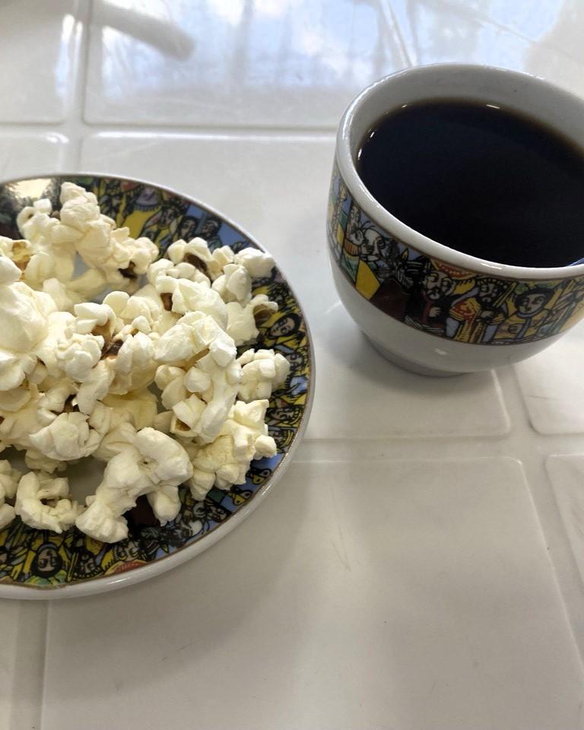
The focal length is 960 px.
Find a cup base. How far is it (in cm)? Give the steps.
Location: (409, 363)
Edges: (363, 333), (462, 374)
Size in the image = √((462 − 363)² + (374 − 333)²) = 107 px
Real size ≈ 3.0 cm
Distance from the camera = focal length × real size / size in the image = 960 × 3.0 / 107 = 26.9 cm
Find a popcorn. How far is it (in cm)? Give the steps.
Location: (134, 481)
Edges: (86, 533), (179, 445)
Size in the image = √((179 − 86)² + (533 − 445)²) = 128 px
Real size ≈ 3.0 cm
Distance from the camera = focal length × real size / size in the image = 960 × 3.0 / 128 = 22.5 cm
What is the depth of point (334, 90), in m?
0.35
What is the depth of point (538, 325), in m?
0.23
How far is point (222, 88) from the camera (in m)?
0.34
